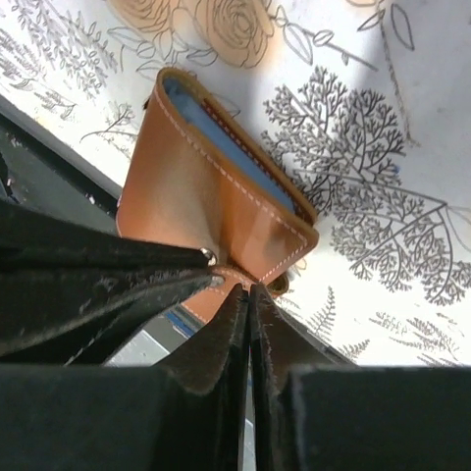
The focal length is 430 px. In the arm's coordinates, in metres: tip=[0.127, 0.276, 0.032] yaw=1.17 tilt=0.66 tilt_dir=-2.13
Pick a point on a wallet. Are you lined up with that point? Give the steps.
Wallet: at (212, 200)
Spot straight below the gripper: (272, 270)
Offset right in the picture ≈ -0.024 m
Offset up in the picture ≈ 0.023 m
Picture right, in the arm's axes = (cos(yaw), sin(yaw)) = (cos(1.17), sin(1.17)) = (0.390, 0.921)
Picture up, in the arm's axes = (-sin(yaw), cos(yaw)) = (-0.921, 0.390)
Move = offset right * picture right + offset up * picture up = -0.024 * (0.390, 0.921) + 0.023 * (-0.921, 0.390) = (-0.031, -0.013) m
New position = tip + move = (0.127, 0.276) + (-0.031, -0.013) = (0.096, 0.263) m
Length of the move = sqrt((-0.031)^2 + (-0.013)^2) = 0.034 m
Lined up (within 0.02 m)? 0.034 >= 0.02, so no
